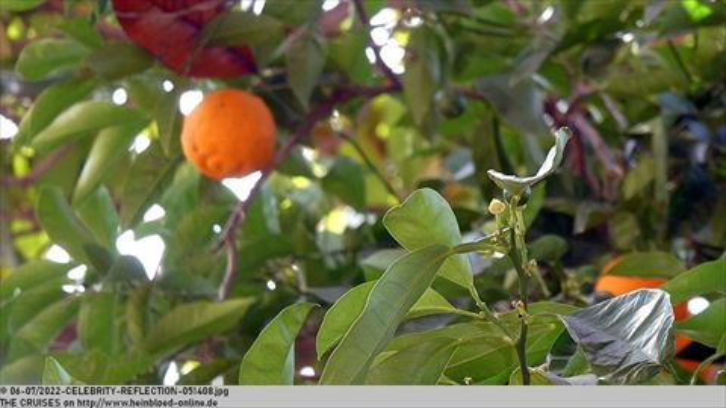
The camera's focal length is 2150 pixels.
In the depth comparison of the brown branch near (x=276, y=162) and the green stem near (x=522, y=284), the closer one is the green stem.
From the green leaf near (x=383, y=313) to the brown branch near (x=276, y=162) it is 0.54 meters.
distance from the orange fruit near (x=636, y=284) to the green stem near (x=522, y=284) is roughly 0.40 meters
Based on the photo, the length of the orange fruit near (x=636, y=284) is estimated at 0.08 meters.
